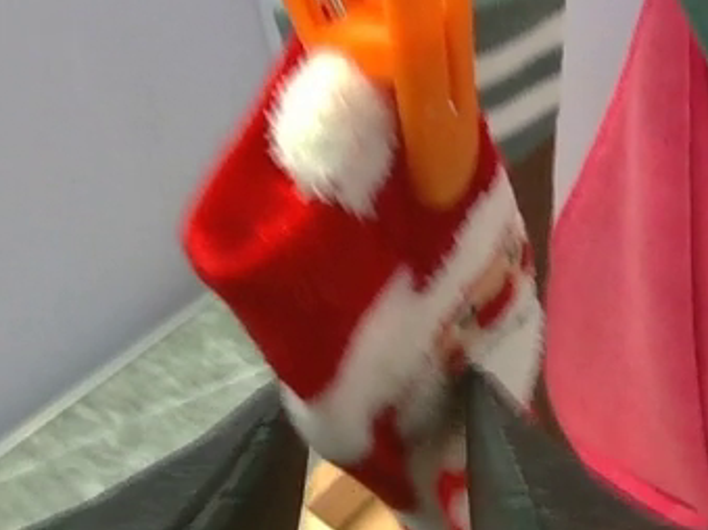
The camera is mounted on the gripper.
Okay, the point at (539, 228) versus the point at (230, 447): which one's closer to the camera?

The point at (230, 447)

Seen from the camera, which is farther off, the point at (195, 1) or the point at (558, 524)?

The point at (195, 1)

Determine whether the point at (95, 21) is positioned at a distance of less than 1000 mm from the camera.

Yes

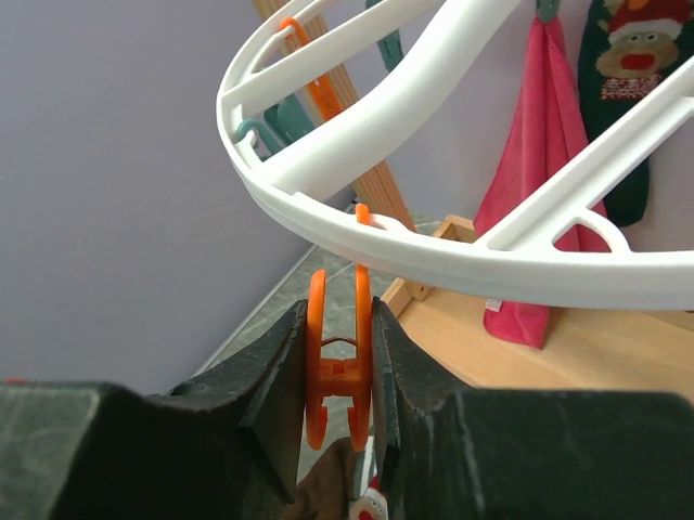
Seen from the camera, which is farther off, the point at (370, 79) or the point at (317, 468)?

The point at (370, 79)

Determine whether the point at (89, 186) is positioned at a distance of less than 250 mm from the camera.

No

